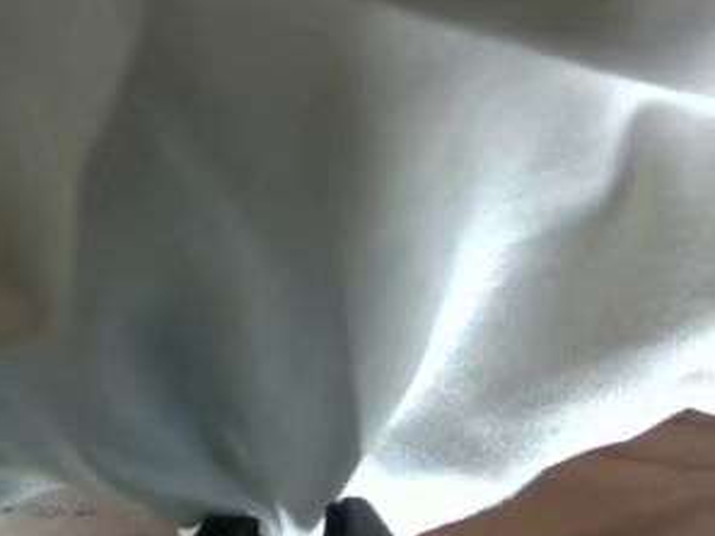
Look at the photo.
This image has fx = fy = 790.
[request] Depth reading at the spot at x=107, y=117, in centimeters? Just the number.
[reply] 7.0
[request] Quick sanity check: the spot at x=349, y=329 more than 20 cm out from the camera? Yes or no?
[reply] No
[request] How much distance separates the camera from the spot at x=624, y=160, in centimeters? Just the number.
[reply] 8.7
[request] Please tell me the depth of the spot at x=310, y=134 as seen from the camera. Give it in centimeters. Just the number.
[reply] 7.7
